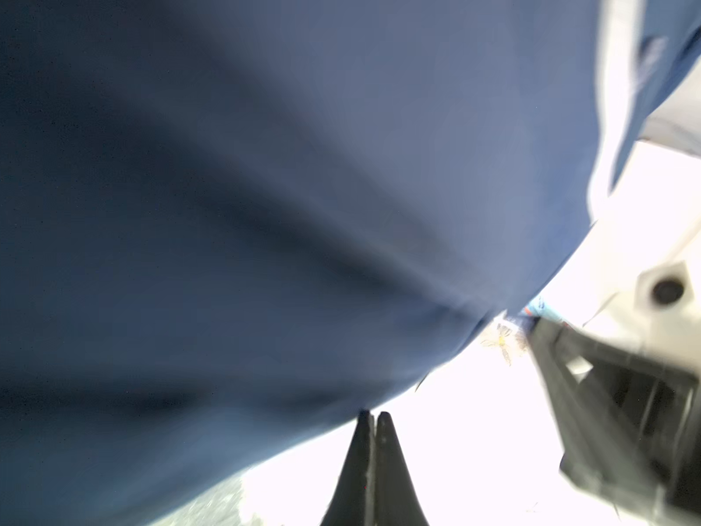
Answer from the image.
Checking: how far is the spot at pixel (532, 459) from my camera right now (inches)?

Around 24.4 inches

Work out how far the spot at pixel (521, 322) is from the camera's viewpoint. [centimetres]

Around 14.8 centimetres

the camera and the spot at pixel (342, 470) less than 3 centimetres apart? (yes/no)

No

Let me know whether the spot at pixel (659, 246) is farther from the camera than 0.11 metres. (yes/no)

Yes

